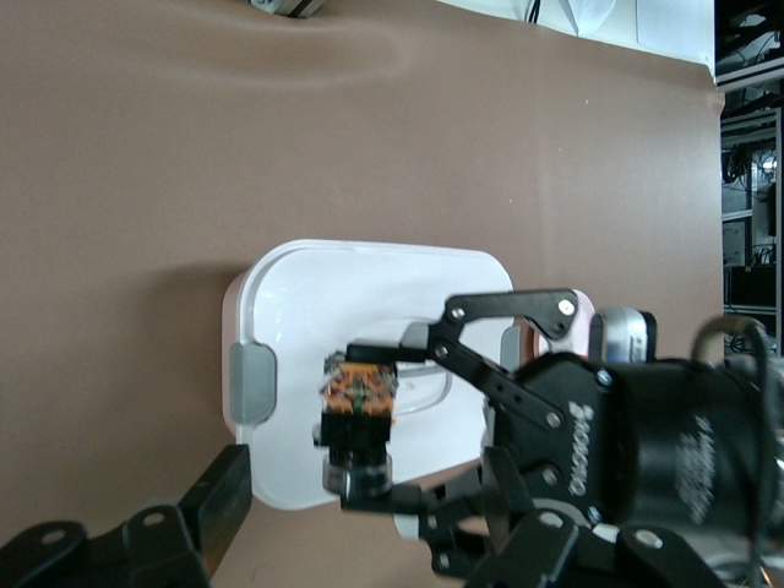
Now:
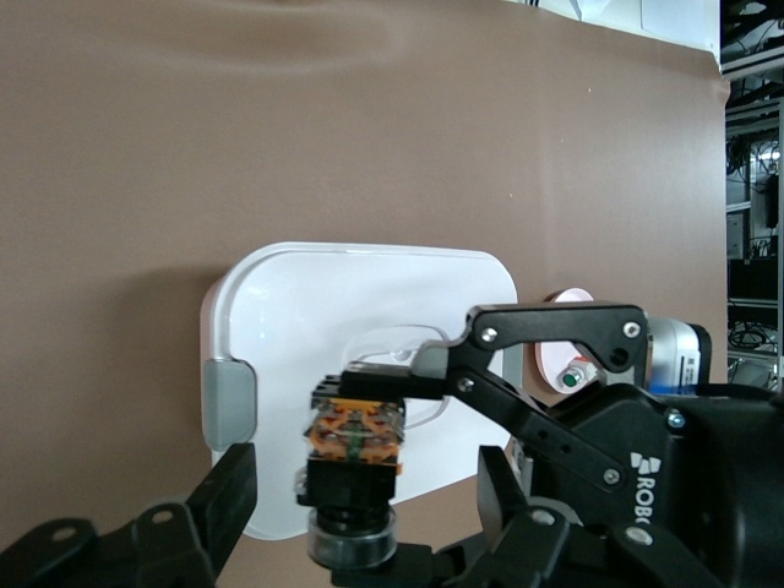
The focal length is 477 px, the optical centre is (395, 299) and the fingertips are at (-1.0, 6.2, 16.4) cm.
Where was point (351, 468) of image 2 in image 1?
[356, 418]
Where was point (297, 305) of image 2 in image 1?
[312, 297]
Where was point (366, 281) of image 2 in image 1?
[375, 276]
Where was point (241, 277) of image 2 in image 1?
[263, 271]
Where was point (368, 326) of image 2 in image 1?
[376, 317]
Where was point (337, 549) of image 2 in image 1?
[345, 480]
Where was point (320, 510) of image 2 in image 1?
[332, 451]
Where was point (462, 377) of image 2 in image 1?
[439, 347]
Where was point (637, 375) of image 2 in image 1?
[592, 351]
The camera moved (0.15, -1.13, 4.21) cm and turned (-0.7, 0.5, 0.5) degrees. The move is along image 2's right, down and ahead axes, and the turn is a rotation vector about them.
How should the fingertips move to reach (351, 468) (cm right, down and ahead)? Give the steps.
Same point in image 1: (356, 418)
Lens distortion: small
Without the rotation = (356, 418) rotated by (0.7, -0.5, -0.5) degrees = (353, 412)
Disparity in y = 412 - 468 = -56 px
Pixels from centre = 412 - 299 = 113 px
Depth = (focal length * move down - pixels from centre * move ahead) / disparity = (477 * (-1.13) - 113 * 4.21) / (-56) = (-539.01 - 475.73) / (-56) = -1014.74 / (-56) = 18.1 cm
Right of the camera = (x - centre x) * depth / focal length = (351 - 395) * 18.1 / 477 = -1.7 cm
Down from the camera = (y - centre y) * depth / focal length = (468 - 299) * 18.1 / 477 = 6.4 cm
Offset = (right, down, depth) - fingertips = (-1.7, 6.4, 18.1) - (-1.0, 6.2, 16.4) = (-0.7, 0.2, 1.7) cm
Would closing now pinch that exact spot? no
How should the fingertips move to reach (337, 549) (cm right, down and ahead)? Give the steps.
Same point in image 1: (345, 480)
Lens distortion: small
Without the rotation = (345, 480) rotated by (0.7, -0.5, -0.5) degrees = (343, 474)
Disparity in y = 474 - 549 = -75 px
Pixels from centre = 474 - 299 = 175 px
Depth = (focal length * move down - pixels from centre * move ahead) / disparity = (477 * (-1.13) - 175 * 4.21) / (-75) = (-539.01 - 736.75) / (-75) = -1275.76 / (-75) = 17.0 cm
Right of the camera = (x - centre x) * depth / focal length = (337 - 395) * 17.0 / 477 = -2.1 cm
Down from the camera = (y - centre y) * depth / focal length = (549 - 299) * 17.0 / 477 = 8.9 cm
Offset = (right, down, depth) - fingertips = (-2.1, 8.9, 17.0) - (-1.0, 6.2, 16.4) = (-1.1, 2.7, 0.6) cm
Would closing now pinch that exact spot? no
